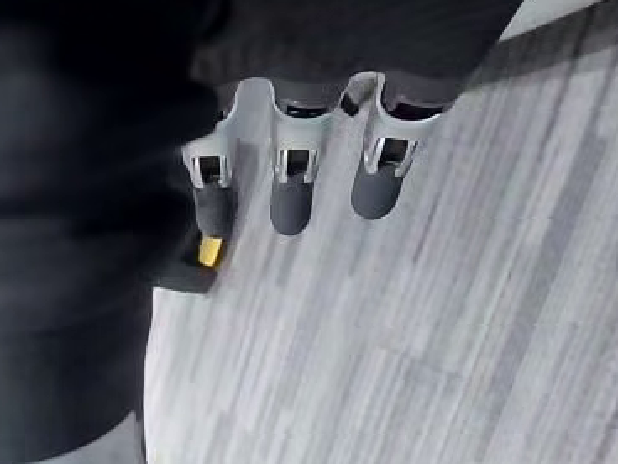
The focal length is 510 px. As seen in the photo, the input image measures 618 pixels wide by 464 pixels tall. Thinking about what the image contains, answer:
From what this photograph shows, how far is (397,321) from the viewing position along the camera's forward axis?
2.669ft

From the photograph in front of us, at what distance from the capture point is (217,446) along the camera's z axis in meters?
1.066

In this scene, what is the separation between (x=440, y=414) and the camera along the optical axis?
712mm

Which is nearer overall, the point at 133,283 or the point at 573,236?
the point at 133,283

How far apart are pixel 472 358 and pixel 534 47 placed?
1.390 feet

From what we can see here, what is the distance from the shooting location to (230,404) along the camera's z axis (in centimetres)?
106.9

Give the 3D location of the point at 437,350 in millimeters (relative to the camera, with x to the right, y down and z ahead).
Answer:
(182, 171, 749)

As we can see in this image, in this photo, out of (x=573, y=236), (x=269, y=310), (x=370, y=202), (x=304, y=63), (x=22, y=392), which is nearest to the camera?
(x=22, y=392)

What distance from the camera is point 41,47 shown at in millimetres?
37

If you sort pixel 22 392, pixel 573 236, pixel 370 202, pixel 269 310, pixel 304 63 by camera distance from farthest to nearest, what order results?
pixel 269 310, pixel 573 236, pixel 370 202, pixel 304 63, pixel 22 392

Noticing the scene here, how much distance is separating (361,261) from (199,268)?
19.02 inches

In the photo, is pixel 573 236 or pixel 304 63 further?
pixel 573 236

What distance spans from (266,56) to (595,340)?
652mm

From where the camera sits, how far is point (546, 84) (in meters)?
0.756

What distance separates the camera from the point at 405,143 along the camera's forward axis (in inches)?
5.08

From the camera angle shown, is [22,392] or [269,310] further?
[269,310]

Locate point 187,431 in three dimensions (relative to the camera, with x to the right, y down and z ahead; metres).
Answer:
(-0.298, 0.490, 1.172)

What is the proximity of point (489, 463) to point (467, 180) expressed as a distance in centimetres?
39.1

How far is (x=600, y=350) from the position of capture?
0.605 m

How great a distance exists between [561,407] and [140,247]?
2.208 ft

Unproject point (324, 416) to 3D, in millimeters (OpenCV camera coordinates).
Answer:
(29, 320, 863)

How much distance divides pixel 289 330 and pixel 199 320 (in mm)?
363

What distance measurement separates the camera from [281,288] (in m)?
1.049
